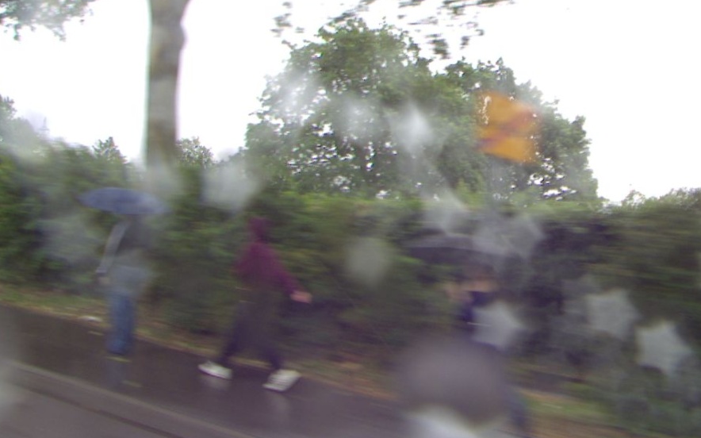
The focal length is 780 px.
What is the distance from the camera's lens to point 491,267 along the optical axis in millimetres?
6488

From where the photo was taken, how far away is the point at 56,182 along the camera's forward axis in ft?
40.0

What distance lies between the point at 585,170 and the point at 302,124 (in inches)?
1118

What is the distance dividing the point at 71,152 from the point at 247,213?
12.7ft

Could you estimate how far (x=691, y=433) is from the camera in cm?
633

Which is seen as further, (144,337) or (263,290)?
(144,337)

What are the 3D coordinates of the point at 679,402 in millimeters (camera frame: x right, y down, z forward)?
(2883, 1548, 6488)

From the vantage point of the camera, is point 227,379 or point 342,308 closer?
point 227,379

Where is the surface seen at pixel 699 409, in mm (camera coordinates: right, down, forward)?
(3039, 1588, 6409)

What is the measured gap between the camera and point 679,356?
6342 mm

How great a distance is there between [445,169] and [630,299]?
38.8 m

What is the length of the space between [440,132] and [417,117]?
1.60 m

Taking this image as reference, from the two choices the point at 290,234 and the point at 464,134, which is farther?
the point at 464,134

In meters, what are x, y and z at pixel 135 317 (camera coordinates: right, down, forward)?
(-2.32, 1.05, 8.98)

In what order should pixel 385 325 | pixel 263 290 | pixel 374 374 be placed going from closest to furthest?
1. pixel 263 290
2. pixel 374 374
3. pixel 385 325

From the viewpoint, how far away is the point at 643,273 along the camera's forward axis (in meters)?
6.85

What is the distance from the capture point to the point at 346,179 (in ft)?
147

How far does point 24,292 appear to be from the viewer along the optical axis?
1278 centimetres

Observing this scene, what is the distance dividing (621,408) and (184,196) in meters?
5.93

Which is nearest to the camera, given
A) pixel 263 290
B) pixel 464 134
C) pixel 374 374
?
pixel 263 290

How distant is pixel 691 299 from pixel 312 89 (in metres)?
45.2

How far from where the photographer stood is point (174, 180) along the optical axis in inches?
440

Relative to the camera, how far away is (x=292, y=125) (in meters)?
51.8
